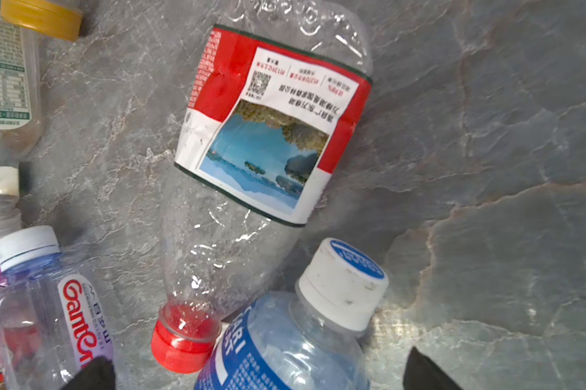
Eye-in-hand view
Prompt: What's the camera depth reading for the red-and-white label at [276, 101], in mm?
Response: The red-and-white label at [276, 101] lies at roughly 141 millimetres from the camera.

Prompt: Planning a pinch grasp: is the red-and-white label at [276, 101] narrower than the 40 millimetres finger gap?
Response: Nope.

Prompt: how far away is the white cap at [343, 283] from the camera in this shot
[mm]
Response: The z-distance from the camera to the white cap at [343, 283] is 127 millimetres.

